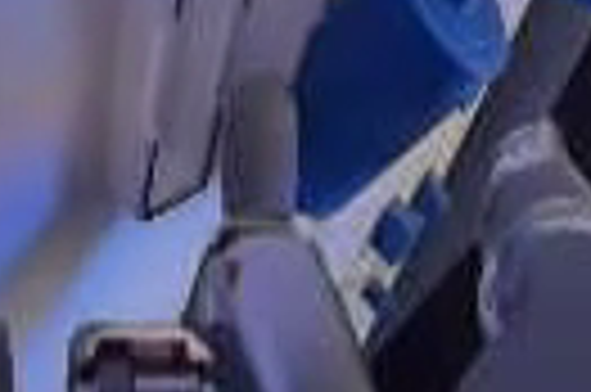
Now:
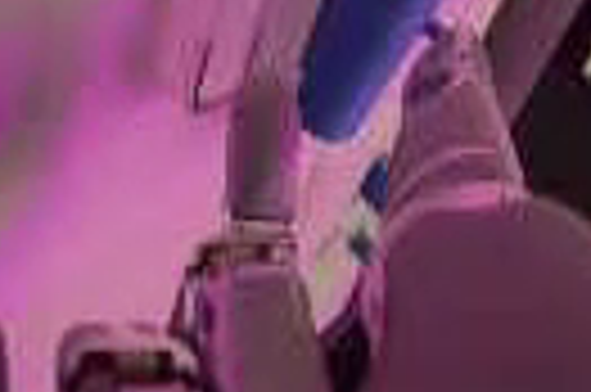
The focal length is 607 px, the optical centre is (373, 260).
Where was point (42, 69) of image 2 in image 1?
out of view
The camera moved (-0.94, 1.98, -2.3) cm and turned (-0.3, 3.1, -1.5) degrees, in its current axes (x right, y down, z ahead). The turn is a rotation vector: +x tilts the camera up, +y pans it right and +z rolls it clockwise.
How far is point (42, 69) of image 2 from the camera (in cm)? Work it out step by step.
Match in image 1: out of view, so can't triangulate
Estimated depth: about 10.7 cm
